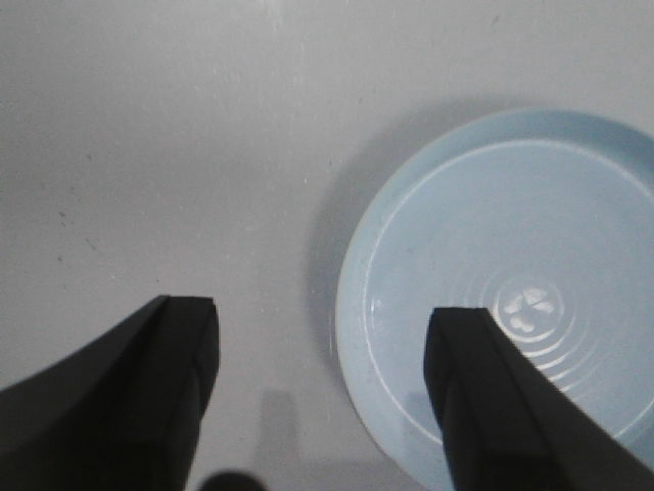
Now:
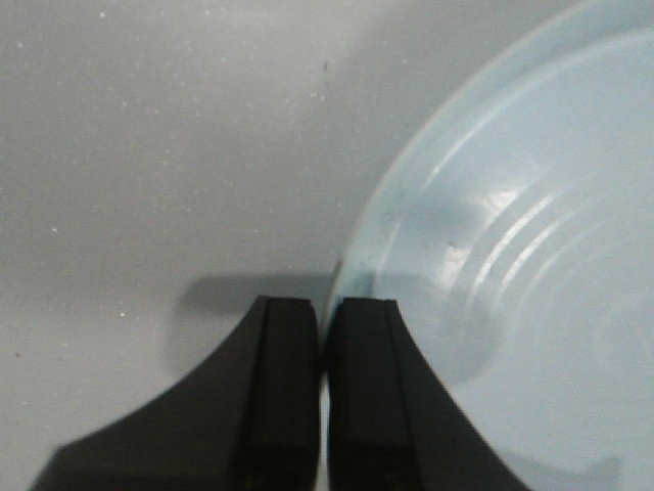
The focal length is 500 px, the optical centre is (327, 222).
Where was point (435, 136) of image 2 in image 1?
[397, 197]
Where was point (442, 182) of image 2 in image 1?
[403, 220]
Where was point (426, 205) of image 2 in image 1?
[395, 233]
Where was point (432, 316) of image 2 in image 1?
[403, 297]
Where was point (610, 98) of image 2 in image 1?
[485, 176]
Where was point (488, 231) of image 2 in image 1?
[430, 247]
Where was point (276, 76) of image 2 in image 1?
[316, 168]
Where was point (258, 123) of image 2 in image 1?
[306, 191]
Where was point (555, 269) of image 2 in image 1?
[470, 268]
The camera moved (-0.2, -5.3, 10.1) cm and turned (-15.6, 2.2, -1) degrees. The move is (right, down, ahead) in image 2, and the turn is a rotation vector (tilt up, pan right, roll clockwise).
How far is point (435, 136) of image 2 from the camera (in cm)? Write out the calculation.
In image 1: (397, 197)
Lens distortion: small
With the camera's turn undone = (397, 197) rotated by (15.6, -2.2, 1) degrees = (382, 57)
Disparity in y = 57 - 136 = -79 px
Pixels from centre = 57 - 222 = -165 px
Depth = (focal length * move down - pixels from centre * move ahead) / disparity = (500 * (-5.3) - (-165) * 10.1) / (-79) = (-2650 - (-1666.5)) / (-79) = -983.5 / (-79) = 12.4 cm
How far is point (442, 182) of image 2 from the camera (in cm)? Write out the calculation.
In image 1: (403, 220)
Lens distortion: small
With the camera's turn undone = (403, 220) rotated by (15.6, -2.2, 1) degrees = (387, 82)
Disparity in y = 82 - 182 = -100 px
Pixels from centre = 82 - 222 = -140 px
Depth = (focal length * move down - pixels from centre * move ahead) / disparity = (500 * (-5.3) - (-140) * 10.1) / (-100) = (-2650 - (-1414)) / (-100) = -1236 / (-100) = 12.4 cm
